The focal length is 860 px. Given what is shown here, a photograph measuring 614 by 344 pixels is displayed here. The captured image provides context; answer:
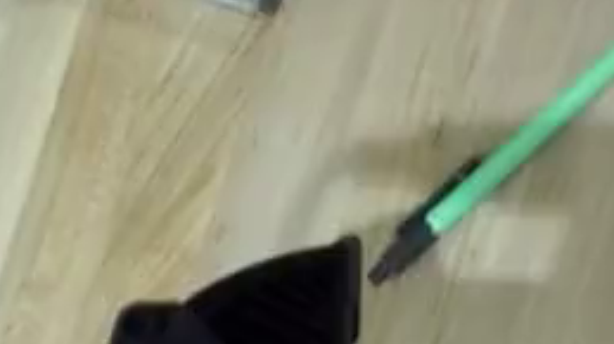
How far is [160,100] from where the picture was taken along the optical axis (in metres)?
0.39

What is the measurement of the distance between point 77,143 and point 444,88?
0.17m

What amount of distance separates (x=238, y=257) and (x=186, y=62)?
9.0cm

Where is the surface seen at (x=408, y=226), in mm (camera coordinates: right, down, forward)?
(41, 22, 343)

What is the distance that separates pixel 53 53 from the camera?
0.41 m

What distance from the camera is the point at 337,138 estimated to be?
364mm

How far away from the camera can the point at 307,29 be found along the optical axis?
0.37 m

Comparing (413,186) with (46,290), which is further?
(46,290)

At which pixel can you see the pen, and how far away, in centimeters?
[522, 160], 33.3 centimeters

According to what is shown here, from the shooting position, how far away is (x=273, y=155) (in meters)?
0.37

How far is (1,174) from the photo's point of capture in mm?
417

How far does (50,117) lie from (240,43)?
0.10 m

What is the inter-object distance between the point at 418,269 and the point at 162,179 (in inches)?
4.82

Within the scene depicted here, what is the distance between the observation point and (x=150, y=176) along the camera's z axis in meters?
0.39

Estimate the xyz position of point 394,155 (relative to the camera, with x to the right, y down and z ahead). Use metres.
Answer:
(0.036, -0.007, 0.355)

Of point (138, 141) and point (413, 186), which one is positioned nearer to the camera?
point (413, 186)

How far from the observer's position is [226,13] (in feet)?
1.27
